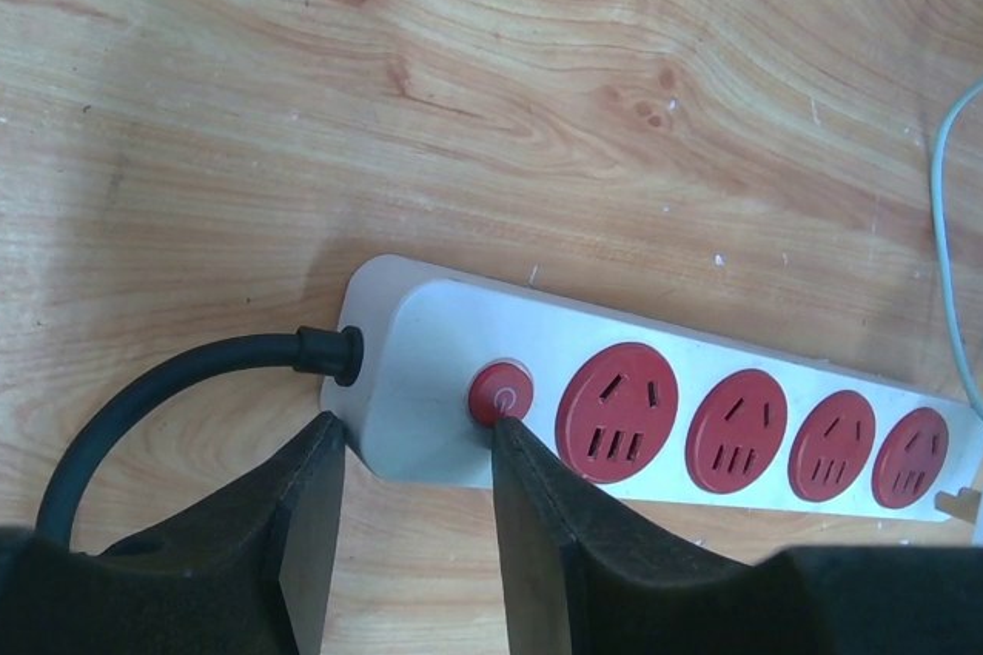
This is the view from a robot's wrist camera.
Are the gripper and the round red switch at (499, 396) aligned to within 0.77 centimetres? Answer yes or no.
no

